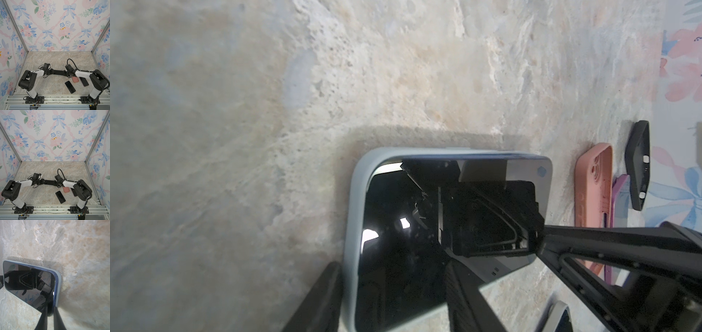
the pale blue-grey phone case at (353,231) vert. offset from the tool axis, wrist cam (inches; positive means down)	-0.6
